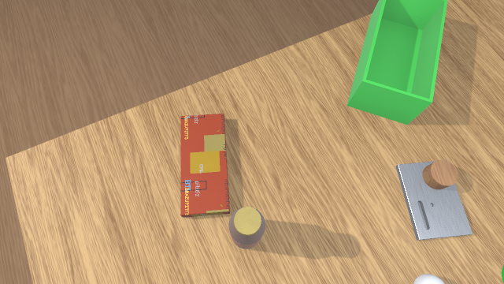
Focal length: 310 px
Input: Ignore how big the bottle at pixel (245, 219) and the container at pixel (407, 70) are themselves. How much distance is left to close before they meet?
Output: about 10 in
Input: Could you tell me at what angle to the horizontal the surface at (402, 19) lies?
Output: about 89°
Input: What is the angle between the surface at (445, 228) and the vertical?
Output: about 90°
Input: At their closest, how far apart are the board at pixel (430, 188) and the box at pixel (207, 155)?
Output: about 11 in
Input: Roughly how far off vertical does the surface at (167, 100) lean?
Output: about 90°
